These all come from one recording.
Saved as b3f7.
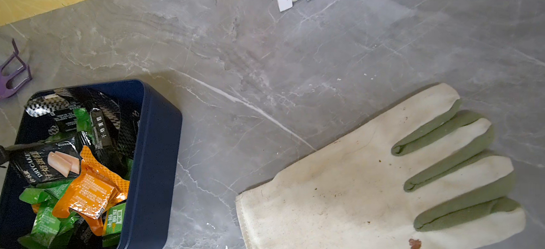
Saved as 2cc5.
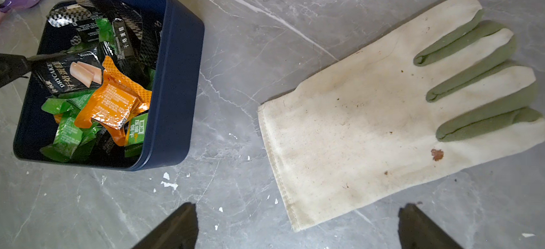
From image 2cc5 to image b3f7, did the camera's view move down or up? up
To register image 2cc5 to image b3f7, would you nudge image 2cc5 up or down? down
